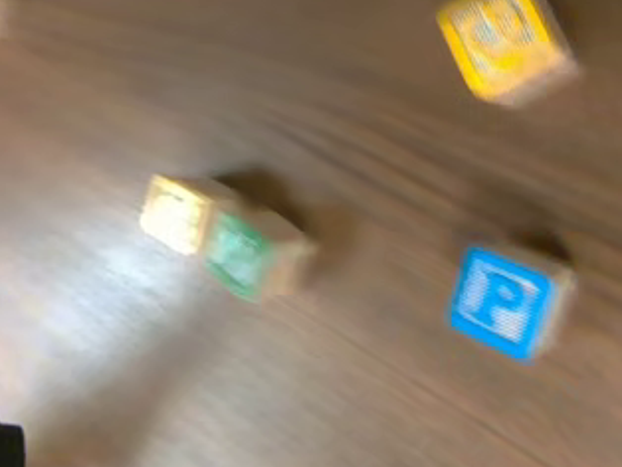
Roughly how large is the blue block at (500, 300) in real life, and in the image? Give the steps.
Actual size: about 3.4 cm
Endpoints: (455, 287), (556, 318)
Size in the image = sqrt((556 - 455)^2 + (318 - 287)^2) = 106 px
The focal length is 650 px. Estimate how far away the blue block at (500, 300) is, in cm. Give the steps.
Depth = focal length * actual size / size in the image = 650 * 3.4 / 106 = 20.8 cm
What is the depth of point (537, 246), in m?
0.239
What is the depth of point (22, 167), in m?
0.437
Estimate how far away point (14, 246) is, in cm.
44.7
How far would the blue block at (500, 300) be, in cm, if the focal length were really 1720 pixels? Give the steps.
Depth = focal length * actual size / size in the image = 1720 * 3.4 / 106 = 55.2 cm
